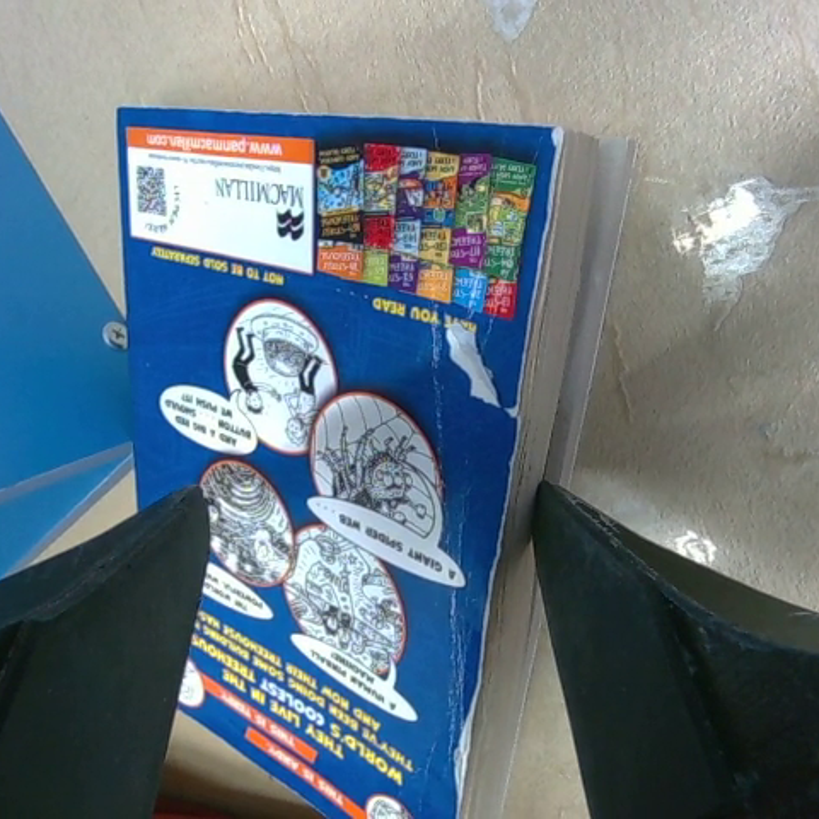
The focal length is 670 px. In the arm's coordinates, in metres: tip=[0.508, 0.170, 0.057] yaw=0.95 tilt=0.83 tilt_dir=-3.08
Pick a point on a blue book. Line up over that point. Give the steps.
Blue book: pixel (343, 393)
Going straight down, the gripper lands at: (377, 495)
Offset right in the image ≈ -0.009 m
Offset up in the image ≈ 0.023 m
Image right, in the arm's axes = (cos(yaw), sin(yaw)) = (cos(0.95), sin(0.95)) = (0.582, 0.813)
Image up, in the arm's axes = (-sin(yaw), cos(yaw)) = (-0.813, 0.582)
Move = offset right × image right + offset up × image up = -0.009 × (0.582, 0.813) + 0.023 × (-0.813, 0.582) = (-0.024, 0.006) m
Target = tip + move = (0.508, 0.170) + (-0.024, 0.006) = (0.484, 0.176) m
Distance to move = √((-0.024)² + 0.006²) = 0.025 m
Lined up already (within 0.02 m)? 0.025 ≥ 0.02, so no
